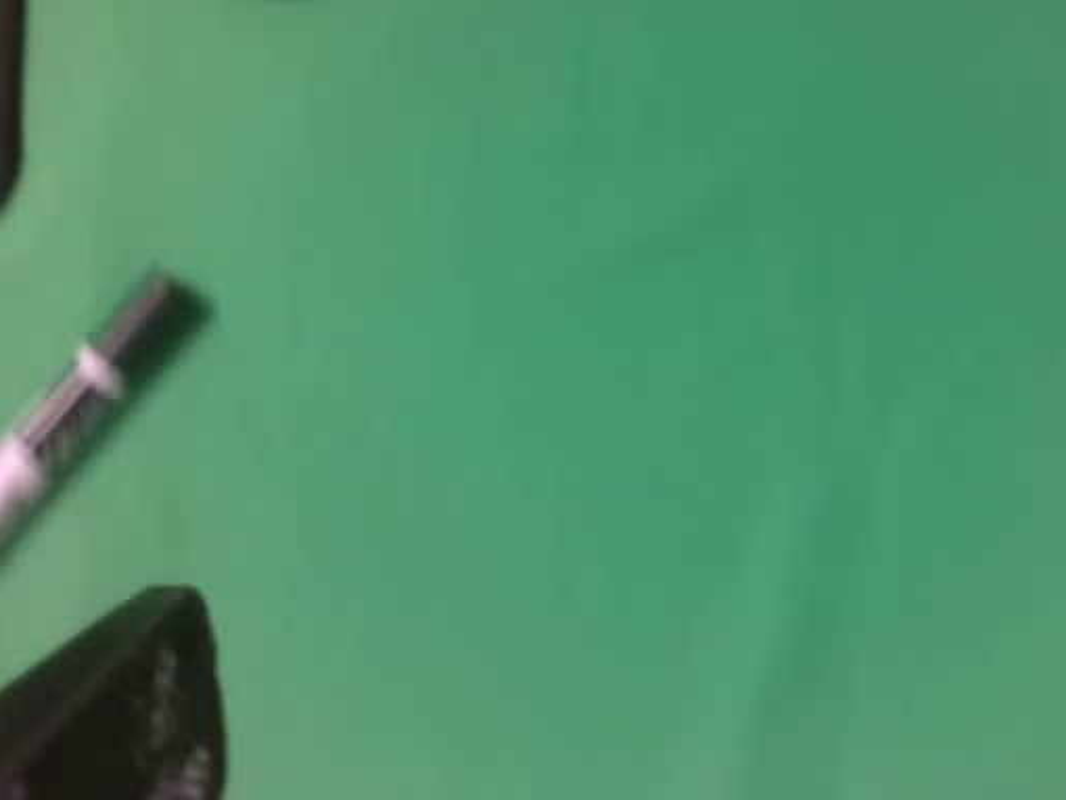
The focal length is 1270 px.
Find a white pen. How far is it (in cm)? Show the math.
Position in the image: (82, 395)
Opposite edges: (49, 387), (98, 426)
Size in the image = √((98 - 49)² + (426 - 387)²) = 63 px
Real size ≈ 1.8 cm
Depth = focal length · real size / size in the image = 1270 · 1.8 / 63 = 36.3 cm
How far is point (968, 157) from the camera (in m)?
0.424
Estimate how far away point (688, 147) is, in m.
0.420
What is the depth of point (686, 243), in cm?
41.3
